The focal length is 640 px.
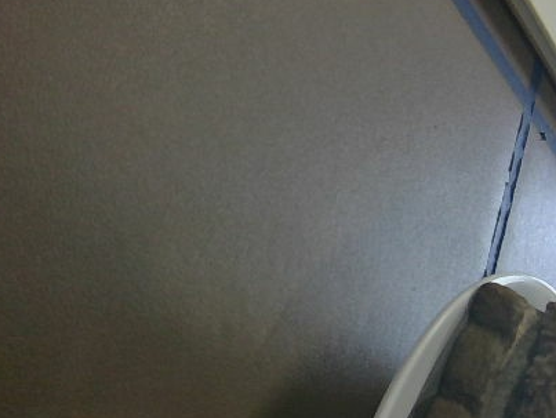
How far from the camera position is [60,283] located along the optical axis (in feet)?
0.465

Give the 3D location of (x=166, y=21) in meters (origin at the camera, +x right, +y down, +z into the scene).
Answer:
(-0.027, -0.046, 0.161)

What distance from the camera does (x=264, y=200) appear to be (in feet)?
0.601

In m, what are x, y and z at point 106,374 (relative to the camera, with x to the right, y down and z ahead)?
(-0.039, 0.038, 0.149)

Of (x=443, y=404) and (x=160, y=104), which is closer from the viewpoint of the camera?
(x=160, y=104)

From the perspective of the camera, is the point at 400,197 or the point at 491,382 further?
the point at 400,197

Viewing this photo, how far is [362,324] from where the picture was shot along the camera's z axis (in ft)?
0.702

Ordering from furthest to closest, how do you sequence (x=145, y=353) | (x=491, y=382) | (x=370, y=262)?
(x=370, y=262), (x=491, y=382), (x=145, y=353)

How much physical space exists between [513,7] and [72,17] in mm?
210

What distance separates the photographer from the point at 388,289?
0.738ft

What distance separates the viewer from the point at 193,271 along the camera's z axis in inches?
6.54

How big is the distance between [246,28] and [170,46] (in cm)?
2.7

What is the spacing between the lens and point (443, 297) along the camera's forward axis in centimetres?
25.2

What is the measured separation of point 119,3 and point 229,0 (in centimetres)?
3.4

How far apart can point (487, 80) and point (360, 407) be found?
0.505ft

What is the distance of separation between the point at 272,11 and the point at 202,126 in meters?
0.043

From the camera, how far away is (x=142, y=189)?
0.512ft

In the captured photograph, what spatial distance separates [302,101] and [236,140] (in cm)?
3.0

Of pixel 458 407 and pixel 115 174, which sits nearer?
pixel 115 174

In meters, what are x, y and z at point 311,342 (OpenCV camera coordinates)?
(0.010, 0.041, 0.196)

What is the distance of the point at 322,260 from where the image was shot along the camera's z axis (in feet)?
0.657

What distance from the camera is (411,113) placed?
236mm

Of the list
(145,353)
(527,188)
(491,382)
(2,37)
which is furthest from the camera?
(527,188)
